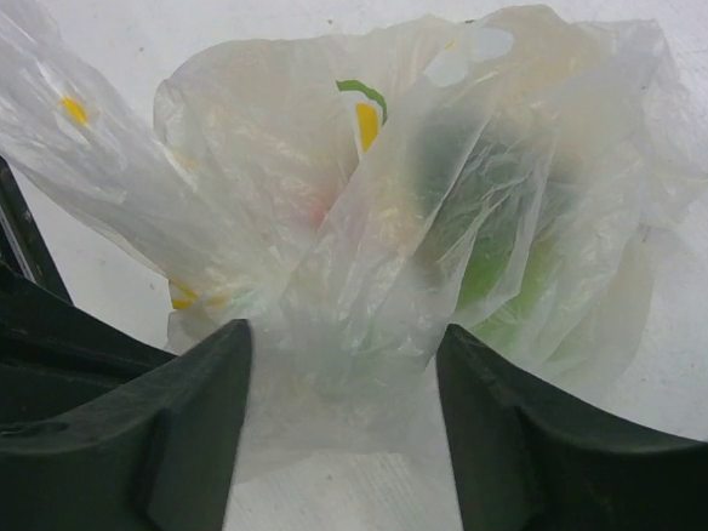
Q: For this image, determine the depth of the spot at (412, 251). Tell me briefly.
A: It's about 14.7 cm away.
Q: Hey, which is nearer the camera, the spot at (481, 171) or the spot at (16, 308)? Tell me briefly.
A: The spot at (16, 308) is closest.
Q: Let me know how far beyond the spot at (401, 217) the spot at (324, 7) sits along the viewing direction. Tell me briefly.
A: 20.5 cm farther.
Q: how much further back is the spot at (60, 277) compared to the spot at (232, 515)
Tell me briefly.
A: 6.9 cm, approximately.
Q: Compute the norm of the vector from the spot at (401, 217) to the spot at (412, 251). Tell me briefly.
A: Estimated: 1.0 cm.
